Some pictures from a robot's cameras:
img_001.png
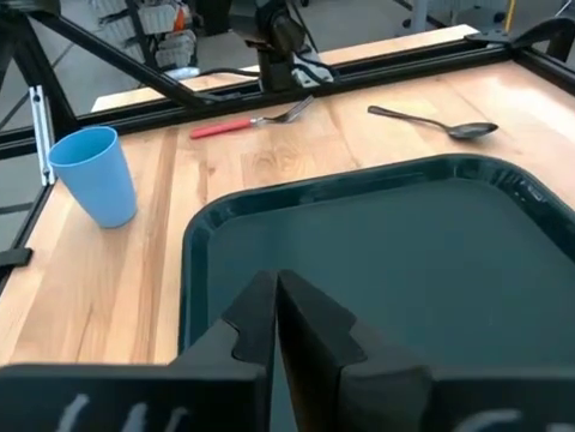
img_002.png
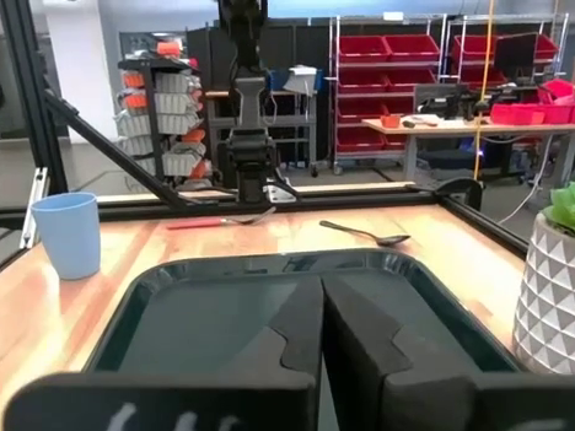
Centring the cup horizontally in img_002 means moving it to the right.
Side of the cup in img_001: left.
